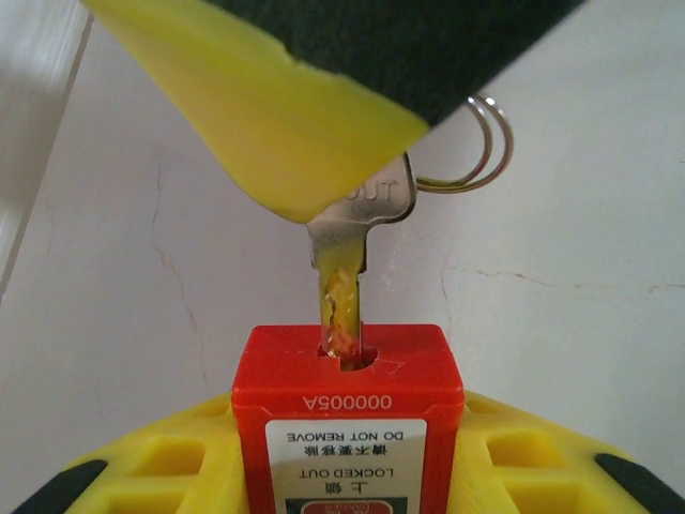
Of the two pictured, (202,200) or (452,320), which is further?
(202,200)

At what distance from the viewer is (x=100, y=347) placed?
339 mm

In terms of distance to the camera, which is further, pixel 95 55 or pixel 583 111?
pixel 95 55

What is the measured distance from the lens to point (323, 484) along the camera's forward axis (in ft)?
0.235

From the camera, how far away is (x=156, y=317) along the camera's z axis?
1.012 feet

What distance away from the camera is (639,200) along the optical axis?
0.544ft

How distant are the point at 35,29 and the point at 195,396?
1.495 ft

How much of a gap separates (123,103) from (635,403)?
17.83 inches

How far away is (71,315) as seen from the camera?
1.219ft

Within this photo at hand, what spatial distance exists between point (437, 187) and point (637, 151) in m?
0.083

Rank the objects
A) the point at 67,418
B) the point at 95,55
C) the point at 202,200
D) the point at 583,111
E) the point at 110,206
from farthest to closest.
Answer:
the point at 95,55 > the point at 110,206 > the point at 67,418 > the point at 202,200 > the point at 583,111

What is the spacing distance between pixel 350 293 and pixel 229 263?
0.224 metres

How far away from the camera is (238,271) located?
0.274 m

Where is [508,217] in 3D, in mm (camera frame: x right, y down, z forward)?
(76, -18, 191)

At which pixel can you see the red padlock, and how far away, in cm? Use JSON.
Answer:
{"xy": [348, 407], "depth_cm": 6.7}

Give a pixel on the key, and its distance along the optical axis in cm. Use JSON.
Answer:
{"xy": [345, 284], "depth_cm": 6.9}

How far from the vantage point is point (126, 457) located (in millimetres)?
65

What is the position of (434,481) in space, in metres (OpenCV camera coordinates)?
(0.016, 0.039, 0.072)

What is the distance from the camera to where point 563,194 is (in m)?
0.181
